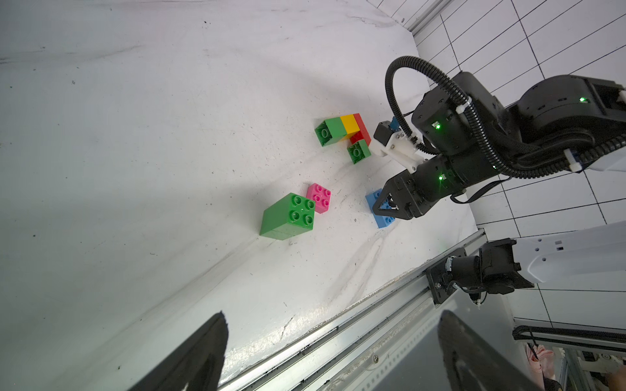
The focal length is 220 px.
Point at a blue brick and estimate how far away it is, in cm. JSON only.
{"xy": [383, 220], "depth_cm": 40.7}
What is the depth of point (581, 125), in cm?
19.6
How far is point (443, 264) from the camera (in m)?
0.50
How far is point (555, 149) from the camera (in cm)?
20.3
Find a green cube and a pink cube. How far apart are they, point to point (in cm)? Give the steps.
Green cube: pixel (288, 217), depth ≈ 22.2 cm
Pink cube: pixel (318, 193), depth ≈ 32.4 cm
Difference in the image plane ≈ 3.7 cm
Depth difference = 32.4 - 22.2 = 10.2 cm
Straight-line distance = sqrt(difference in the image plane^2 + depth difference^2) = sqrt(3.7^2 + 10.2^2) = 10.9 cm
